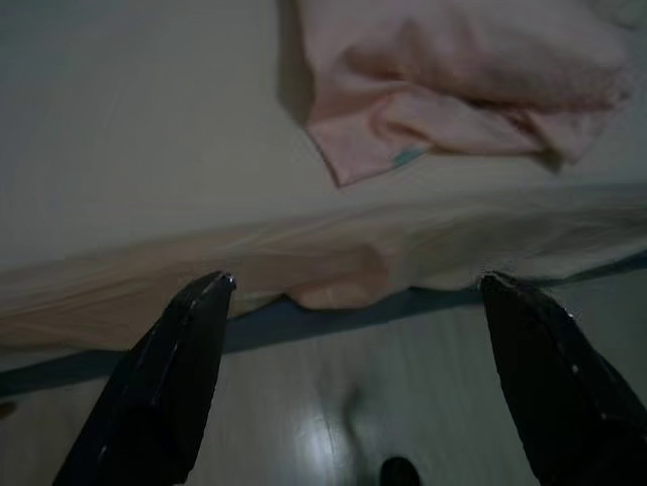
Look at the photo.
Input: distance camera pixel (x=521, y=110)
Output: ~462 millimeters.
Input: I need the actual distance from pixel (x=502, y=50) to pixel (x=278, y=101), not the on-screen one.
Output: ~231 millimeters.
Input: Identify the one closer to the camera: pixel (x=502, y=50) or pixel (x=228, y=289).
Output: Pixel (x=228, y=289).
Input: Compute the norm of the vector from pixel (x=521, y=110) to pixel (x=188, y=131).
Output: ~360 millimeters.
Input: At what distance from the camera does pixel (x=346, y=172) appear?
Output: ~390 millimeters.
Input: which one closer to camera, pixel (x=160, y=346) or pixel (x=278, y=101)?
Output: Pixel (x=160, y=346).
